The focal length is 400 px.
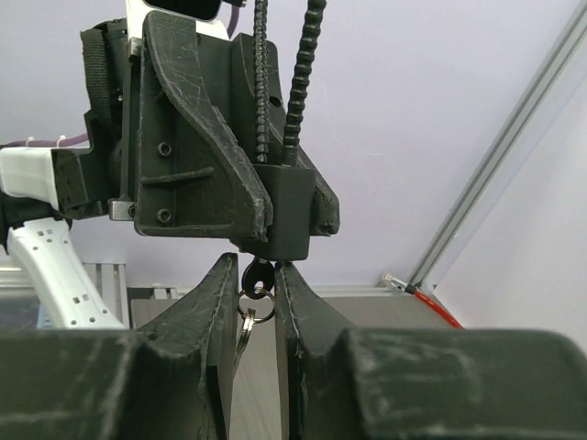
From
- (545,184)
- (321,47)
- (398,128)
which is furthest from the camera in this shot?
(545,184)

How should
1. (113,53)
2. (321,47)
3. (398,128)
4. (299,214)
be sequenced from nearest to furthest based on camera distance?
(299,214), (113,53), (321,47), (398,128)

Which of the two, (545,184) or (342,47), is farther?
(545,184)

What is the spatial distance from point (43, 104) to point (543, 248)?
90.8 cm

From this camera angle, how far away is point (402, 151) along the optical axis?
803 millimetres

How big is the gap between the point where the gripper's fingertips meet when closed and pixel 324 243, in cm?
72.5

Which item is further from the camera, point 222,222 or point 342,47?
point 342,47

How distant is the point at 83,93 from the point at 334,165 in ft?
1.440

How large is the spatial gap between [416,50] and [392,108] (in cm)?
10.1

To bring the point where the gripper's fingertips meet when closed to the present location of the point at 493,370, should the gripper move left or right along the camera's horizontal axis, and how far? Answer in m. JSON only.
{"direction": "right", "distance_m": 0.031}

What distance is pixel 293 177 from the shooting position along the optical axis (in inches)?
5.09

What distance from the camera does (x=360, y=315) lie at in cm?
82.6

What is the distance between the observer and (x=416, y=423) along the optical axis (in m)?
0.031

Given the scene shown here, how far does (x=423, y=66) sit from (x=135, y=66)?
0.633 metres

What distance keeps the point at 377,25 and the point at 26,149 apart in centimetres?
52.8

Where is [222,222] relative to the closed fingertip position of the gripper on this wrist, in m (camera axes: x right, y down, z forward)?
(-0.011, -0.016, -0.012)

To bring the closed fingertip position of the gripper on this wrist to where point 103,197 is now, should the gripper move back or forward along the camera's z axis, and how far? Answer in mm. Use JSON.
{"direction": "forward", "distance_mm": 141}

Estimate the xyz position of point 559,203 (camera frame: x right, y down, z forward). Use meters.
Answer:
(0.510, -0.031, 0.794)

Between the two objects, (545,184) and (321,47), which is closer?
(321,47)

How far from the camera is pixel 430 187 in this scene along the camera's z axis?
0.892 m

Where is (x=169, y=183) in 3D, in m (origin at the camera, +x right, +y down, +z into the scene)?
(-0.054, -0.016, 0.167)

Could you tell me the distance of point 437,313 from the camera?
3.060 ft

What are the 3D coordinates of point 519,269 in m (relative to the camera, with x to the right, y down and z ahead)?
(0.466, 0.104, 0.852)

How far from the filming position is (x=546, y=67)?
0.811m

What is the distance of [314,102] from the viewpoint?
0.666 metres

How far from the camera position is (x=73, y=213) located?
1.001ft

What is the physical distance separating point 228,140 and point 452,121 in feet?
2.506
